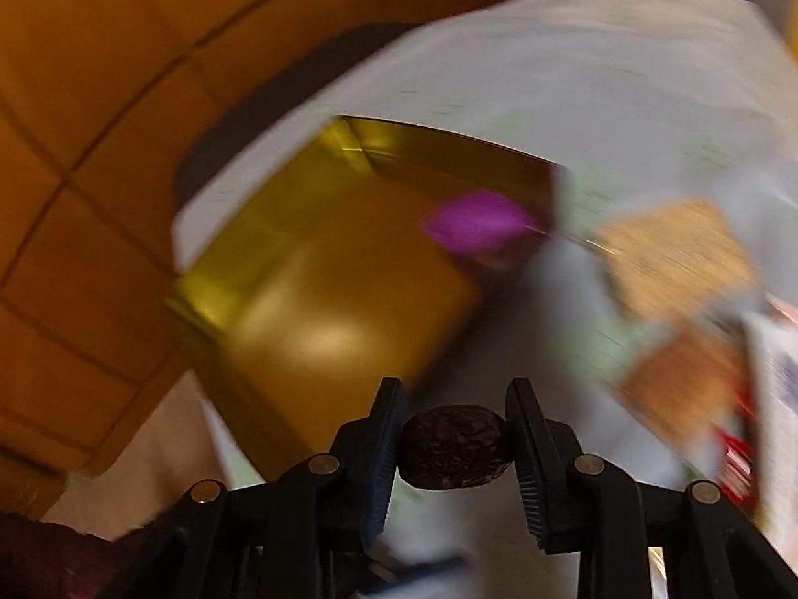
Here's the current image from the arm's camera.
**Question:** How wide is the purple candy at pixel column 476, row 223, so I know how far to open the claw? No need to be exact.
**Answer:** The purple candy at pixel column 476, row 223: about 6 centimetres.

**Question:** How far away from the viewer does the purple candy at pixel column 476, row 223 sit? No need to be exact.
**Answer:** That's 28 centimetres.

